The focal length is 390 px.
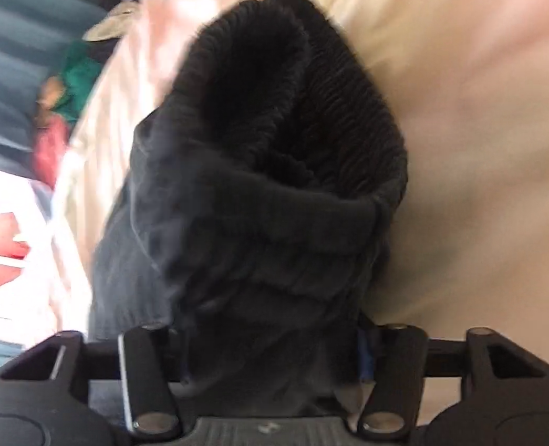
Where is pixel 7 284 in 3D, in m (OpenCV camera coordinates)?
(-1.037, 0.242, 1.252)

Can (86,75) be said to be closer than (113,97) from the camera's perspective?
No

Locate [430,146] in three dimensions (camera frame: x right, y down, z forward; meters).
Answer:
(0.075, -0.037, 0.177)

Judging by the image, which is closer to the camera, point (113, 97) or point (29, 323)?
point (113, 97)

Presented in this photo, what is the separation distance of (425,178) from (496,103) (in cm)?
5.1

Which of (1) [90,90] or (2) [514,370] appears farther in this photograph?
(1) [90,90]

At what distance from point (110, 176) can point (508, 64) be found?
499 mm

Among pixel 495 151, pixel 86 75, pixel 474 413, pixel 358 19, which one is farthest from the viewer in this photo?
pixel 86 75

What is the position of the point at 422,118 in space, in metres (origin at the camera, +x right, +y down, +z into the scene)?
(0.074, -0.052, 0.182)

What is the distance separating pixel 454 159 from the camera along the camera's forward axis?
16.5 centimetres

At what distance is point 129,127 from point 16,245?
3.817ft

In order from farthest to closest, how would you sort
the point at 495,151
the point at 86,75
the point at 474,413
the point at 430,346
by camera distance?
the point at 86,75, the point at 495,151, the point at 430,346, the point at 474,413

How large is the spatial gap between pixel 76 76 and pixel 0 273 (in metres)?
0.820

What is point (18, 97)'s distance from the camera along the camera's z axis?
1.270 m

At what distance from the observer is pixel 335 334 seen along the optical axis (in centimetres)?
10.8

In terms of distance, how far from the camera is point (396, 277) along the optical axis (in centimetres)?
18.0

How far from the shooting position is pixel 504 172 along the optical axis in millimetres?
146

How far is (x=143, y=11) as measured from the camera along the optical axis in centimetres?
56.8

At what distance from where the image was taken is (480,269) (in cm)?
14.9

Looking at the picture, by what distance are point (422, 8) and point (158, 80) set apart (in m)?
0.363

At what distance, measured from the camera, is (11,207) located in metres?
1.244

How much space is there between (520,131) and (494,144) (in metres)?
0.014

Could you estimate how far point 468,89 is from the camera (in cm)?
16.4
